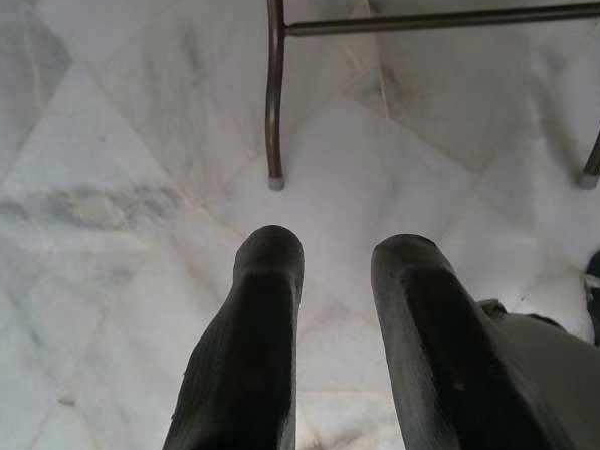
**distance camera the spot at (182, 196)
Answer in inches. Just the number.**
27.2

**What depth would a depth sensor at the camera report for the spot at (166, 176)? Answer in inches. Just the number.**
27.4

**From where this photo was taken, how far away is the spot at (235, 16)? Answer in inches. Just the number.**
26.9

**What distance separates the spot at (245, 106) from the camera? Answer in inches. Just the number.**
26.5

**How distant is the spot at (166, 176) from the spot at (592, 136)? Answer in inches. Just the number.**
26.0

